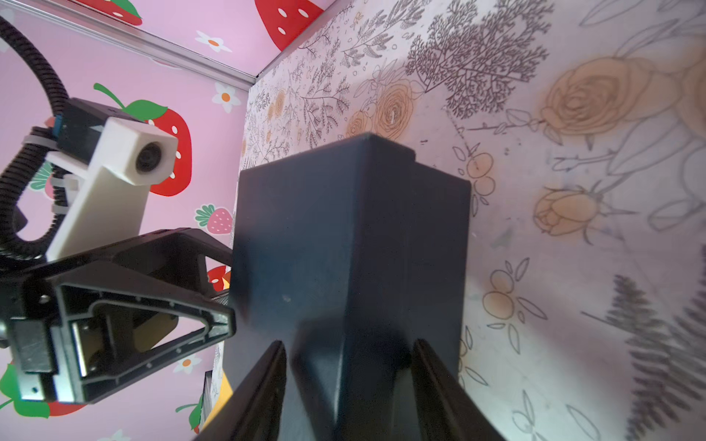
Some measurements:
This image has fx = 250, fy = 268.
Depth check: is the point at (132, 254) in front of the point at (620, 196) from the camera's point of view? Answer: No
Depth check: is the point at (511, 302) in front of the point at (60, 153) from the camera's point of view? Answer: Yes
Guess how far the point at (555, 313) is from the lens. Report lengths in cm. Round it. Write numbers in words. Answer: Nine centimetres
Let me know whether the box at (306, 228) is farther from the camera than 4 centimetres. Answer: Yes
What is the distance between the camera and the point at (602, 298)? Report lengths in cm. Round it. Write numbers in words. Answer: Eight centimetres
Please tell me the depth of the point at (395, 387) as seen from the camera. Report lengths in cm. Round it. Write numbers in words. Answer: Nine centimetres
Please compute the straight-line distance between the box at (306, 228) and the point at (60, 153). Report lengths in cm. Round it. Write numbers in words. Answer: Fifteen centimetres
